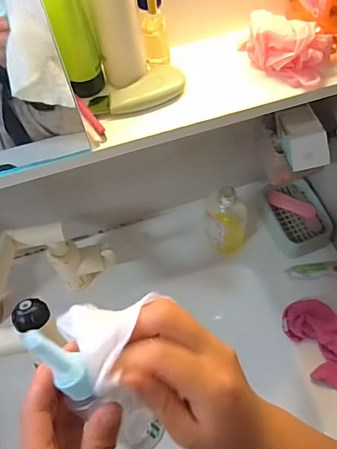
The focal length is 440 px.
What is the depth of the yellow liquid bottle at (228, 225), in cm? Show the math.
Opposite edges: (226, 186), (226, 256)
Physical size ≈ 10.3 cm
Apparent size = 256 - 186 = 70 px
Depth = focal length × physical size / apparent size = 440 × 10.3 / 70 = 64.7 cm
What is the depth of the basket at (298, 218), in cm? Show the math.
Opposite edges: (271, 186), (302, 256)
Physical size ≈ 12.3 cm
Apparent size = √((302 - 271)² + (256 - 186)²) = 77 px
Depth = focal length × physical size / apparent size = 440 × 12.3 / 77 = 70.3 cm
